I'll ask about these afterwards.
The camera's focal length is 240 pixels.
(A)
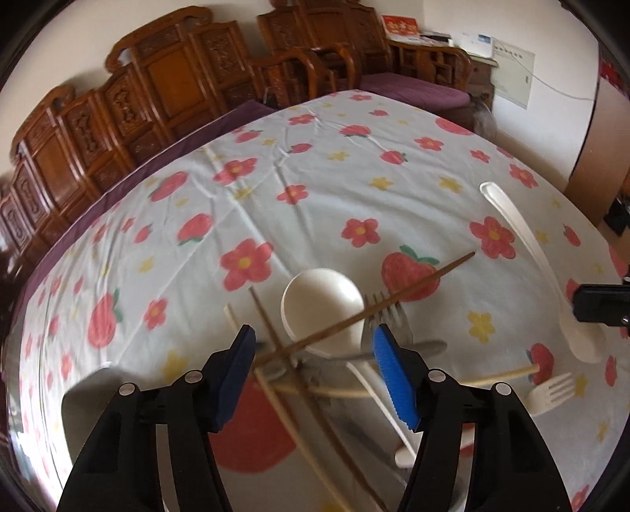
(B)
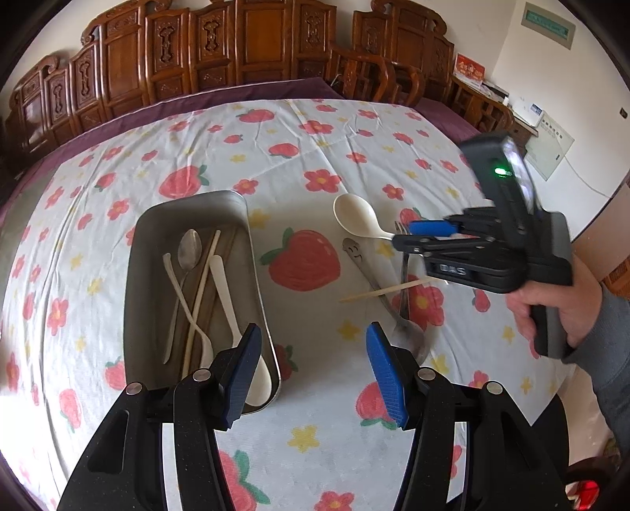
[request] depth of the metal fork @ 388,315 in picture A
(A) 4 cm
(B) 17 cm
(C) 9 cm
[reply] (B)
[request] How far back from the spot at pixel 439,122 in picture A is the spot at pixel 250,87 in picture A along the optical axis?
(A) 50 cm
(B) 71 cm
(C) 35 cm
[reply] (A)
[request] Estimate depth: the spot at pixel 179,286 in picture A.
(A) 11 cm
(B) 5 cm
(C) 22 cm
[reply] (C)
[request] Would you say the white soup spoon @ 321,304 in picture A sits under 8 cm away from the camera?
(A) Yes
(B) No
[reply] (B)
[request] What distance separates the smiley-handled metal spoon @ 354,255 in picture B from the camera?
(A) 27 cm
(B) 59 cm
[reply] (A)
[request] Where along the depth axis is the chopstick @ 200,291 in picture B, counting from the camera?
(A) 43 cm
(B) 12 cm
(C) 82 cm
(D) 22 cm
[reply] (D)
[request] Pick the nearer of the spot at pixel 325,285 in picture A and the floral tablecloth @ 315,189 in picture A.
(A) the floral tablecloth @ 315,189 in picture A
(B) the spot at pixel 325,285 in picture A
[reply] (B)
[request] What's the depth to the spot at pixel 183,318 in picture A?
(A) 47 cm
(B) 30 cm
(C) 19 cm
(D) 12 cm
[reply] (C)
